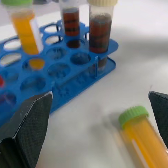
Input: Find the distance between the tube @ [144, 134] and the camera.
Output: 14.8 cm.
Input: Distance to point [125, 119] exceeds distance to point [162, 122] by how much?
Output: 7.4 cm.
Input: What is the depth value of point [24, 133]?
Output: 6.2 cm.
